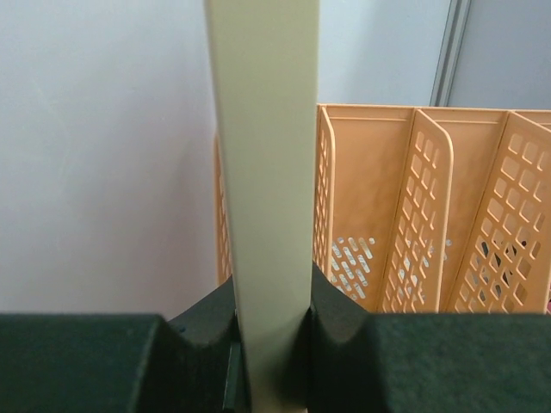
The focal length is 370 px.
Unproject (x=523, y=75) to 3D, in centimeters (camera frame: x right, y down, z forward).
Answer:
(43.4, -23.0, 63.3)

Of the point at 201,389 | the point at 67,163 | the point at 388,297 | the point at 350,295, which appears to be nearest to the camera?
the point at 201,389

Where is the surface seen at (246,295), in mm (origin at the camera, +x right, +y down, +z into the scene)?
(-6, 18, 76)

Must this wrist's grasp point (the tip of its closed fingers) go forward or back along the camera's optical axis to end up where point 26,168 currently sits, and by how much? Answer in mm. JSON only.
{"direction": "forward", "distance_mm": 98}

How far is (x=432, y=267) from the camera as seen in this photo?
273 millimetres

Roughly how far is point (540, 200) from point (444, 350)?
303mm

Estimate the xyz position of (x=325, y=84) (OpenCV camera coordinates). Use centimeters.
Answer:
(6.2, -15.1, 46.0)

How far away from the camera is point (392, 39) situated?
541mm

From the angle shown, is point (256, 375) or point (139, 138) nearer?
point (256, 375)

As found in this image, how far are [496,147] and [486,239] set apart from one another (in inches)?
3.37

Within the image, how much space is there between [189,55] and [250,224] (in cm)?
28.0

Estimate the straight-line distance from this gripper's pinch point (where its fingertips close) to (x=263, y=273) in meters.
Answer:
0.075

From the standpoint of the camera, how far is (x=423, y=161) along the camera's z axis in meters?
0.293

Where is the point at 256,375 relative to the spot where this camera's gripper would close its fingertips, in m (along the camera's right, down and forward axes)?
(-0.007, 0.019, -0.063)

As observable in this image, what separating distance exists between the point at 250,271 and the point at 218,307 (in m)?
0.020

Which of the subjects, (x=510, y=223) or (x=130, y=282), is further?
(x=130, y=282)

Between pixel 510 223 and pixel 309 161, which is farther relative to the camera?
pixel 510 223

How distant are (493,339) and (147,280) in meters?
0.360

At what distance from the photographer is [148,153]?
1.019ft

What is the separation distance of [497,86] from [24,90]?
72.5 cm

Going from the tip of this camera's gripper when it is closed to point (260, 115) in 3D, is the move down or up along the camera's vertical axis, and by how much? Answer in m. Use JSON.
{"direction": "up", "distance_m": 0.035}

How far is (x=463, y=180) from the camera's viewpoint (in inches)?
13.33

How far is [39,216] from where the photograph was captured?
10.38 inches

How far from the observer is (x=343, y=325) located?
7.4cm

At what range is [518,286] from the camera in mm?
308

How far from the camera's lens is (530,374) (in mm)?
30

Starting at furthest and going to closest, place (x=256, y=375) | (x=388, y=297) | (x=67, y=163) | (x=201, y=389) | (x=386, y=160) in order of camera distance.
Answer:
1. (x=388, y=297)
2. (x=386, y=160)
3. (x=67, y=163)
4. (x=256, y=375)
5. (x=201, y=389)
